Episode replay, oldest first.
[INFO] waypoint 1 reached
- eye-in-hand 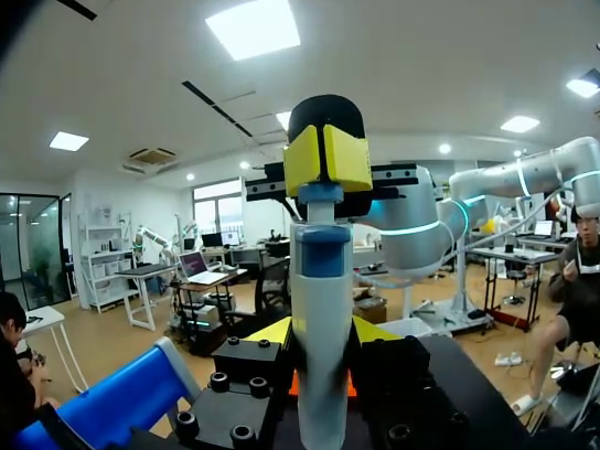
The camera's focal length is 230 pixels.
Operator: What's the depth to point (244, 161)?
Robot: About 4.47 meters.
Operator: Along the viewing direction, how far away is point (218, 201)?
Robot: About 5.81 meters.
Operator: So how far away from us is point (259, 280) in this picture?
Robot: About 1.42 meters.
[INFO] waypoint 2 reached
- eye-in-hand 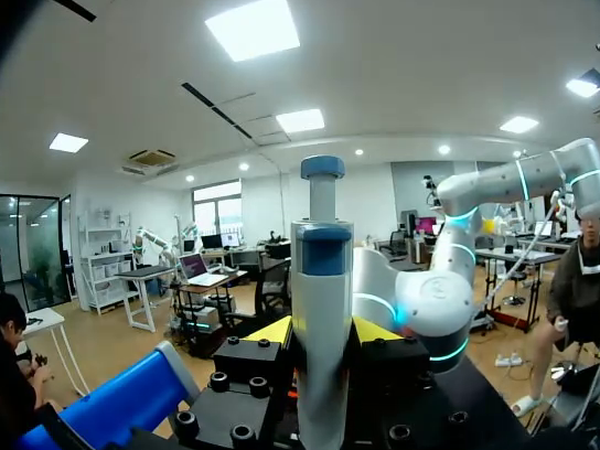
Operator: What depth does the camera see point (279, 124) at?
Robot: About 3.11 meters.
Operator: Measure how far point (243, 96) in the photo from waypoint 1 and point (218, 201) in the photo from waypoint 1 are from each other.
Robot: About 3.90 meters.
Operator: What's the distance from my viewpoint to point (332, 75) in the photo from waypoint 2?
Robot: About 2.01 meters.
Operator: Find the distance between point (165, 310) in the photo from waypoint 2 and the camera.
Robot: About 3.18 meters.
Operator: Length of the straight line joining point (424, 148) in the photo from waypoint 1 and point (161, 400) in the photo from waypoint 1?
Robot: About 5.04 meters.
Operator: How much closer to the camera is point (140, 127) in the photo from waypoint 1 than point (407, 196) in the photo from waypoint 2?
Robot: 2.73 meters.
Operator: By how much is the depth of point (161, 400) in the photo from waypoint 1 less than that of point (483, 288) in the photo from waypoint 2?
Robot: 2.50 meters.
